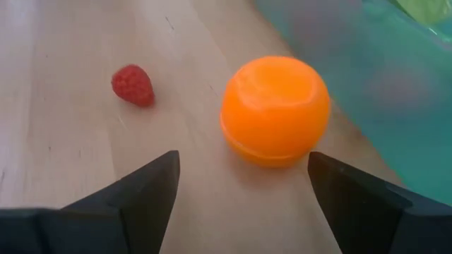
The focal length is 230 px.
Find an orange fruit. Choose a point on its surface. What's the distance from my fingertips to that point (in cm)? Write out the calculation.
Where the fingertips would meet: at (247, 164), depth ≈ 10.9 cm
Orange fruit: at (275, 109), depth ≈ 9.7 cm
Ahead = object depth - fingertip depth = 9.7 - 10.9 = -1.2 cm
Right of the fingertips ≈ 1.1 cm
Down from the fingertips ≈ -2.5 cm
Straight-line distance = sqrt(ahead^2 + right^2 + down^2) = sqrt((-1.2)^2 + 1.1^2 + (-2.5)^2) = 3.0 cm
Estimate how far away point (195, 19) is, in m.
0.212
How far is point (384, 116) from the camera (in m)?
0.123
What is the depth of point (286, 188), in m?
0.123
